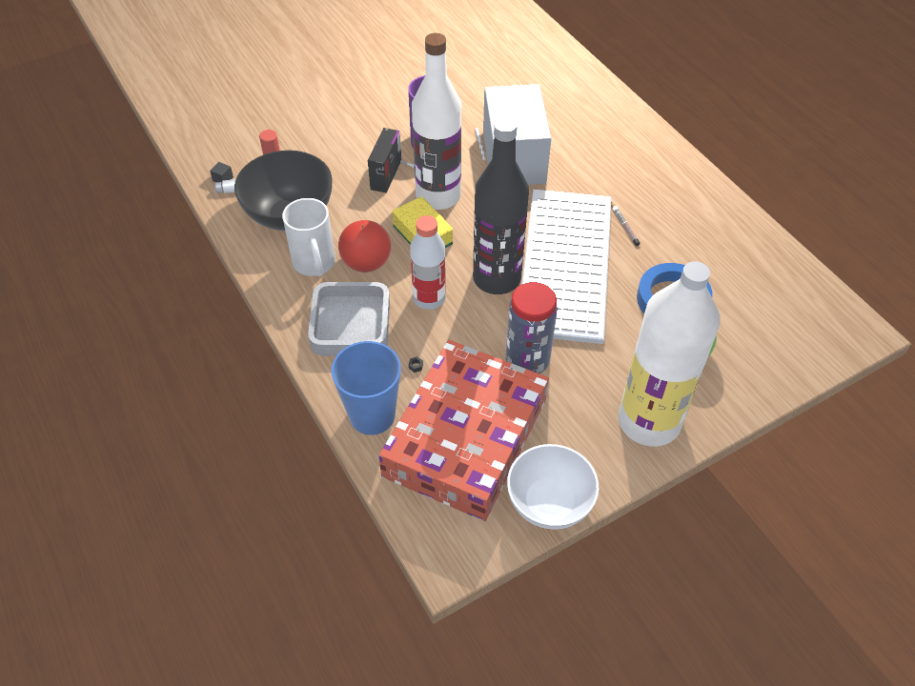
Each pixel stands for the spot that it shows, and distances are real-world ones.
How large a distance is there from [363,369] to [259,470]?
3.228 feet

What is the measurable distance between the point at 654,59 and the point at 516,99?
1.721 m

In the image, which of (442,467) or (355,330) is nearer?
(442,467)

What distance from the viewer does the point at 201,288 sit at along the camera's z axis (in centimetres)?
248.3

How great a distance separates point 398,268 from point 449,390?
28.9 centimetres

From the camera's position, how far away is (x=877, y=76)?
303.6 cm

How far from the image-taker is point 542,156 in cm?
152.3

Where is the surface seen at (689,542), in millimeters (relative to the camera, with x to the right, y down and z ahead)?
(513, 441, 2046)

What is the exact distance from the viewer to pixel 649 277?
4.643 feet

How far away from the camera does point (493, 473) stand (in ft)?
3.845

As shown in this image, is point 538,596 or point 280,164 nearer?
point 280,164

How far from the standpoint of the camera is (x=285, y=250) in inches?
58.25

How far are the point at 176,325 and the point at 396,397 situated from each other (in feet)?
4.421

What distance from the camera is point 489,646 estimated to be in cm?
190.7

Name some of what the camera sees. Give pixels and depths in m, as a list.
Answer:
- box (464, 429): 1.211 m
- bowl (552, 486): 1.223 m

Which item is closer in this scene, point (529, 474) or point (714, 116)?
point (529, 474)

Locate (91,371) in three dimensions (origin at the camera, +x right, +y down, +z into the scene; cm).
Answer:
(-91.5, 7.0, 231.9)

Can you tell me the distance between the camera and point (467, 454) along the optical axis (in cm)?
118.8
